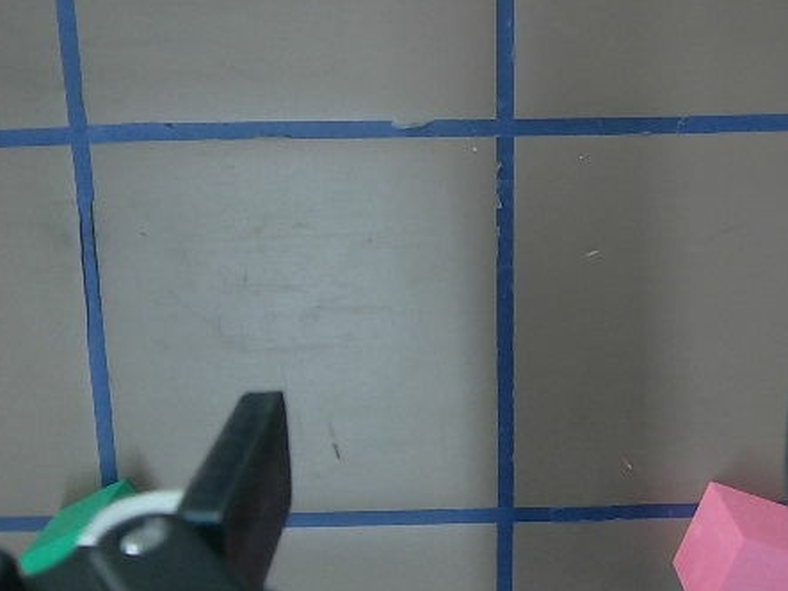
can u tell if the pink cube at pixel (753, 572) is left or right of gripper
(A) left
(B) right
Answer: B
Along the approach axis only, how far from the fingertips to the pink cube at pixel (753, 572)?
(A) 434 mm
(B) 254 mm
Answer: B
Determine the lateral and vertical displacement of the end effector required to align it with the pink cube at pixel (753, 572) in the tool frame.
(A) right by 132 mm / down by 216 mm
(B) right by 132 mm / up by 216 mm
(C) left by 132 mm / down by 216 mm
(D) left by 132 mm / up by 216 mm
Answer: A
